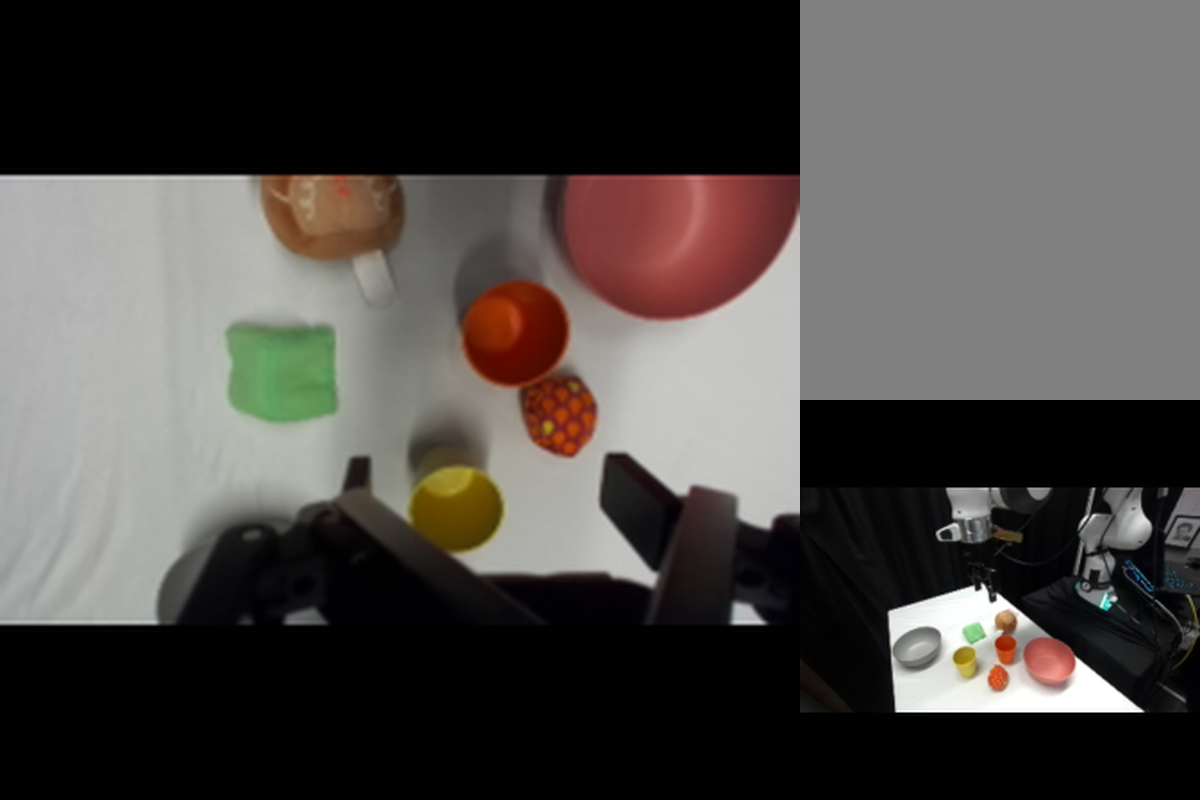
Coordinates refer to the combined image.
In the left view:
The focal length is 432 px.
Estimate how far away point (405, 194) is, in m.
0.367
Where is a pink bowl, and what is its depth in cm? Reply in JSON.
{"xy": [669, 241], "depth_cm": 37.5}
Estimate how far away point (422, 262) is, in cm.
38.1
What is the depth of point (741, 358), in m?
0.407
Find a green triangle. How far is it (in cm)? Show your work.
Location: (284, 369)
Edges: (230, 371), (334, 371)
Apparent size = 334 - 230 = 104 px
Physical size ~ 9.0 cm
Depth = focal length * physical size / apparent size = 432 * 9.0 / 104 = 37.4 cm
